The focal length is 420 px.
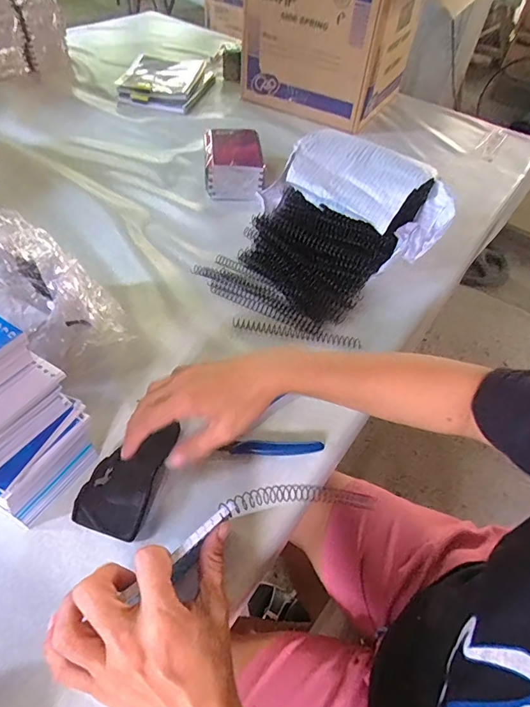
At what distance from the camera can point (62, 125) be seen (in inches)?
32.32

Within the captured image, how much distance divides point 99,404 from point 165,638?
0.261 metres

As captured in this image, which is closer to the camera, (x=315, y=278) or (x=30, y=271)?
(x=30, y=271)

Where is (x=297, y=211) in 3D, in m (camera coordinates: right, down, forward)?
(0.047, -0.201, 0.595)

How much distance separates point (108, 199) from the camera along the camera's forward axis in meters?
0.668

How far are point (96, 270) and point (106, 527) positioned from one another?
34.2 centimetres

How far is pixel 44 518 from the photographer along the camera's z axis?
0.360 meters

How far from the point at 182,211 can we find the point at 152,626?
0.580 metres

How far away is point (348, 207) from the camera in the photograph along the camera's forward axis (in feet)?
1.735

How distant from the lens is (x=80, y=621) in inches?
9.46

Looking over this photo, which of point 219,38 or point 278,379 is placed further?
point 219,38

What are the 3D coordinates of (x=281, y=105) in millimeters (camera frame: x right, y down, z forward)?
(37, -526, 902)

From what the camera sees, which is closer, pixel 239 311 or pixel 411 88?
pixel 239 311

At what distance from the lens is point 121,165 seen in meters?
0.738

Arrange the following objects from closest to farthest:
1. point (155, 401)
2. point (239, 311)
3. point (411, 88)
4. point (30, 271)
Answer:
point (155, 401), point (30, 271), point (239, 311), point (411, 88)

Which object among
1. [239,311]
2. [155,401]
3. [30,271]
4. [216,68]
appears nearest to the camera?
[155,401]

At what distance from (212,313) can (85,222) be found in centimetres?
26.3

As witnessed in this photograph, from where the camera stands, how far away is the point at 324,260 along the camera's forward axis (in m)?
0.557

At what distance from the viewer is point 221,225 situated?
63.8cm

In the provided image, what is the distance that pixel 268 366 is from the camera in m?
0.351

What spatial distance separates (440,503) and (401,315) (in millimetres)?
879

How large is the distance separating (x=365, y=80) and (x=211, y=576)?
0.887 metres

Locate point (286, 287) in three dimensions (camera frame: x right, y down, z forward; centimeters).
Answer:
(2.8, -8.3, 53.2)
